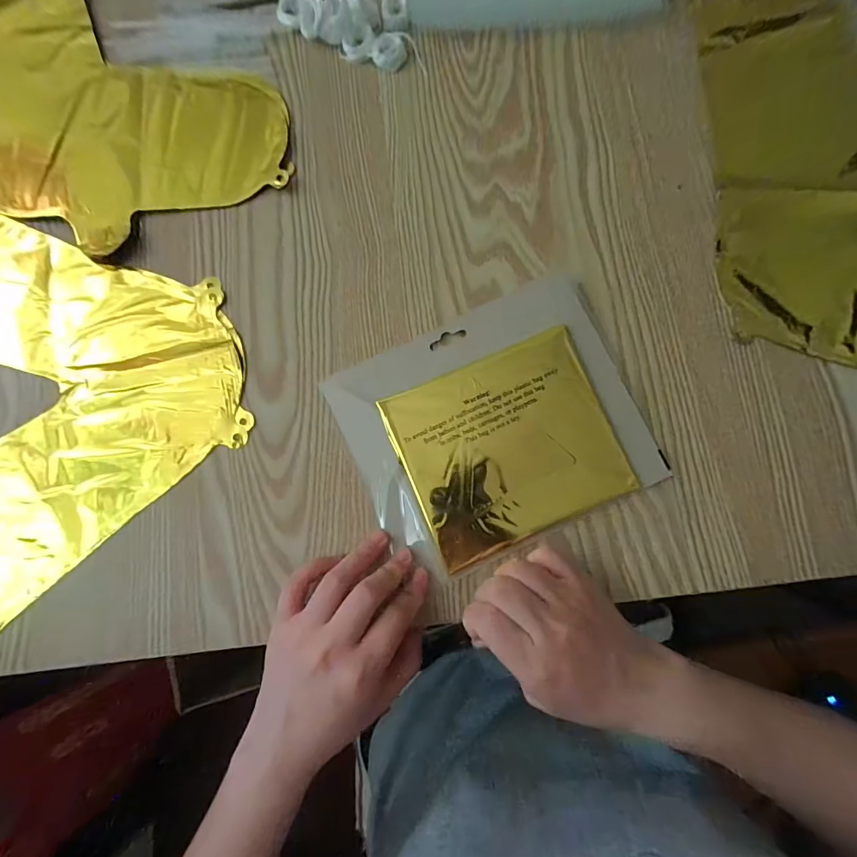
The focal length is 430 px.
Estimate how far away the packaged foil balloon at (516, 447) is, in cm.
29.3
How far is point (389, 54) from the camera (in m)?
0.34
